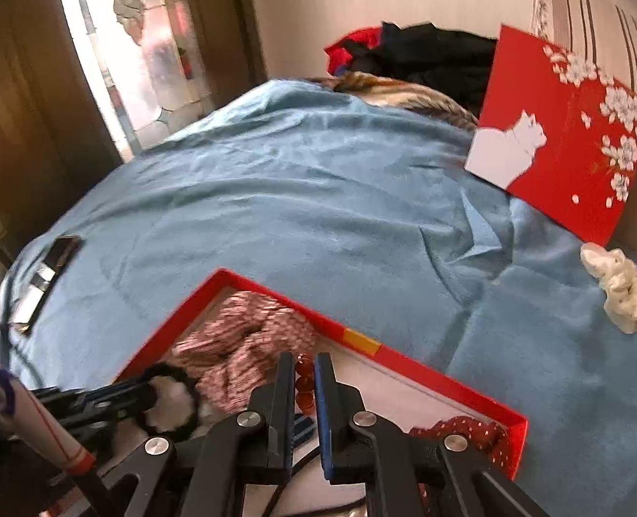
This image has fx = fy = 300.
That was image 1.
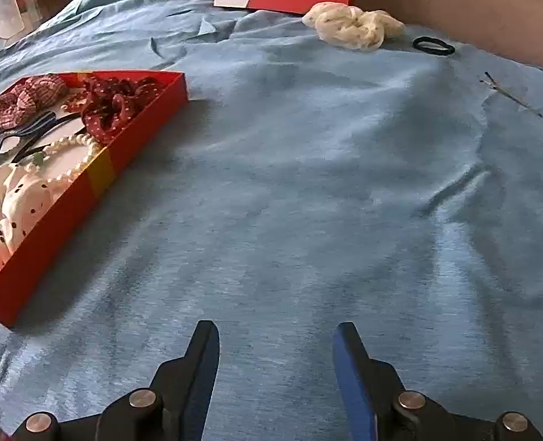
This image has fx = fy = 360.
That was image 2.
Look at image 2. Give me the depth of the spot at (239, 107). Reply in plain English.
The camera is 301 mm from the spot at (239, 107).
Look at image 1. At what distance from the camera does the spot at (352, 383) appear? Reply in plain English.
Around 184 mm.
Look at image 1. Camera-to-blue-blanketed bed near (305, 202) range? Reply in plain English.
Maybe 317 mm.
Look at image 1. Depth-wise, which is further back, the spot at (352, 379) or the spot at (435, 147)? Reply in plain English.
The spot at (435, 147) is more distant.
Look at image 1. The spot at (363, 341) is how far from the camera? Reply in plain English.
I'd say 185 mm.
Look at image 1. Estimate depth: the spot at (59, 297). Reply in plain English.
It's about 248 mm away.
